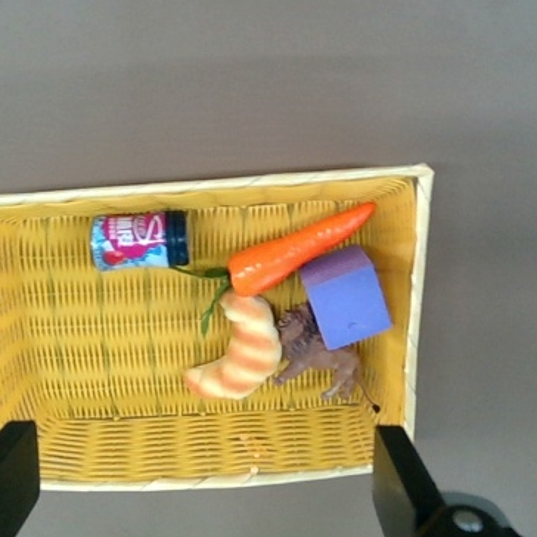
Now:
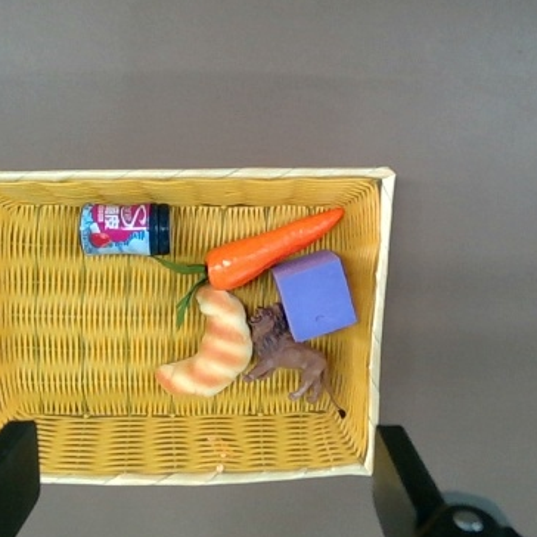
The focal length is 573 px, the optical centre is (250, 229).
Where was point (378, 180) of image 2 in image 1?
[414, 178]
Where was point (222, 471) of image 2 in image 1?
[256, 472]
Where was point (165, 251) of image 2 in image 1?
[185, 262]
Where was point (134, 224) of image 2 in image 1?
[150, 239]
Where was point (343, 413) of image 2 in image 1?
[377, 408]
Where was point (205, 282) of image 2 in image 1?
[229, 288]
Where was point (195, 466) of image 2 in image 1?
[229, 468]
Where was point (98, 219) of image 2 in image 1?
[110, 236]
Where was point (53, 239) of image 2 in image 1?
[65, 251]
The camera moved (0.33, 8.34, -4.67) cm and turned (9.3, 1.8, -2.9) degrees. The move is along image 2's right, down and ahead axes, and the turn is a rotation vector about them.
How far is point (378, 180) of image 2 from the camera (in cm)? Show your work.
In image 1: (414, 178)
Lens distortion: small
Without the rotation = (414, 178) rotated by (-9.3, -1.8, 2.9) degrees = (395, 279)
Disparity in y = 279 − 180 = 99 px
Pixels from centre = 279 − 229 = 50 px
Depth = (focal length × move down − pixels from centre × move ahead) ÷ disparity = (573 × 8.34 − 50 × (-4.67)) ÷ 99 = (4778.82 − (-233.5)) ÷ 99 = 5012.32 ÷ 99 = 50.6 cm
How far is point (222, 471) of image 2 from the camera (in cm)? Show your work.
In image 1: (256, 472)
Lens distortion: small
Without the rotation = (256, 472) rotated by (-9.3, -1.8, 2.9) degrees = (222, 591)
Disparity in y = 591 − 471 = 120 px
Pixels from centre = 591 − 229 = 362 px
Depth = (focal length × move down − pixels from centre × move ahead) ÷ disparity = (573 × 8.34 − 362 × (-4.67)) ÷ 120 = (4778.82 − (-1690.54)) ÷ 120 = 6469.36 ÷ 120 = 53.9 cm
